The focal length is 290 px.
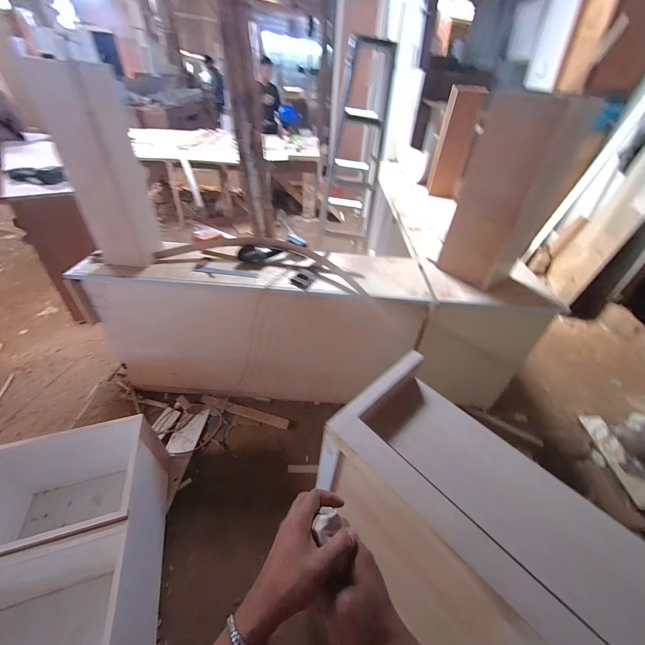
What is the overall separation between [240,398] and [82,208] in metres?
1.244

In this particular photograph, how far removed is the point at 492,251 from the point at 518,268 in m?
0.341

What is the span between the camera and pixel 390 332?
166.5cm

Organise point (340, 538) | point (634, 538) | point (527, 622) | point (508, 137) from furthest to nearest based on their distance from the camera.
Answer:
1. point (508, 137)
2. point (634, 538)
3. point (527, 622)
4. point (340, 538)

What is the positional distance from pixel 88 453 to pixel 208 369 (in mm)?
749

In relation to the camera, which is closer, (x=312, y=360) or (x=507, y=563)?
(x=507, y=563)

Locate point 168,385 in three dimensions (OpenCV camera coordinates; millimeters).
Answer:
(-994, 407, 1890)

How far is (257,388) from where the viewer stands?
1.854 meters

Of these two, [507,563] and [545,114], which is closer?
[507,563]

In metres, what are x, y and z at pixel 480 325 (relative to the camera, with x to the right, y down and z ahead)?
(1.038, 0.019, 1.921)

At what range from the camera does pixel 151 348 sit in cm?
184.5

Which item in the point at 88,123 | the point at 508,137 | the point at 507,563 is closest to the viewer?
the point at 507,563

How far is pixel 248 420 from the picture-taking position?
5.969ft

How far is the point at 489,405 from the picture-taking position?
6.539 feet

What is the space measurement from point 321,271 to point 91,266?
109.3 cm

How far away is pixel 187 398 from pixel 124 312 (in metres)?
0.638

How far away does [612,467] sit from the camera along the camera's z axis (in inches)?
66.55

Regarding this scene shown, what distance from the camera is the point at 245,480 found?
1.715 m

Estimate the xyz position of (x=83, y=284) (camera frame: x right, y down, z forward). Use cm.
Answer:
(-117.9, -18.8, 144.6)

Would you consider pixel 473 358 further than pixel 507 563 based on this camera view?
Yes

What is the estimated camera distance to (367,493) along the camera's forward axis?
0.750 meters

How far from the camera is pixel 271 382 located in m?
1.854

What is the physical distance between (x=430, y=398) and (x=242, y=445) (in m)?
1.265
